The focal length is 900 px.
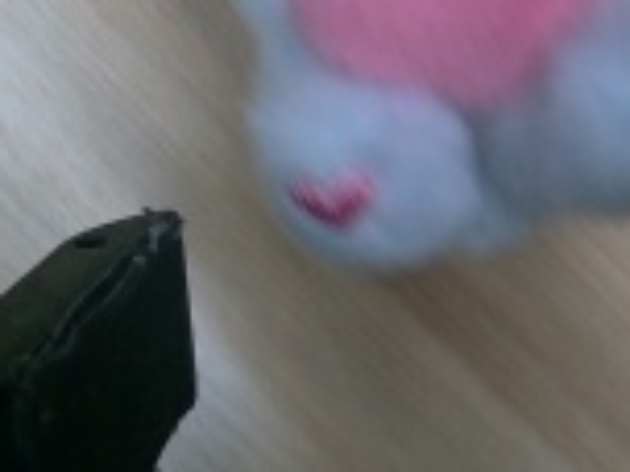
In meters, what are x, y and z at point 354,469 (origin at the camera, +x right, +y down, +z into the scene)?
(0.007, 0.037, 0.144)

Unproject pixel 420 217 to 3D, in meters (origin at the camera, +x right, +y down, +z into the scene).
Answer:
(0.011, -0.002, 0.090)

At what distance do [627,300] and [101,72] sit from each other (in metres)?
0.087

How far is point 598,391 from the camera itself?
140 mm

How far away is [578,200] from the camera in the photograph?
8.9 cm

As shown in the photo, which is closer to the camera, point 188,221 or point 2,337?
point 2,337

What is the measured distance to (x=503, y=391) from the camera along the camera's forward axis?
14.1cm

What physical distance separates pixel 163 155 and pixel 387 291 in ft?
0.128

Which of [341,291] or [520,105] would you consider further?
[341,291]

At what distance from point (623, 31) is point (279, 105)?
34mm

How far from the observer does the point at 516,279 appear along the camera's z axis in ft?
0.452

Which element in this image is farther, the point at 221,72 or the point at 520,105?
the point at 221,72

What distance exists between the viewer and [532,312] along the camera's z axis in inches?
5.46

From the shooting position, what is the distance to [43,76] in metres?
0.138

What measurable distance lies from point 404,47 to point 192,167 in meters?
0.059

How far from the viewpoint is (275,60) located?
9.4 cm

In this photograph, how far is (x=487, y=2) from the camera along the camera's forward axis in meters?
0.084

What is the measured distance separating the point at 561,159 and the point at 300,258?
0.199 ft

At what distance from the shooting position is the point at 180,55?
0.136 m

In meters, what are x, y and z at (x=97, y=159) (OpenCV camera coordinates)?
(-0.031, -0.011, 0.139)
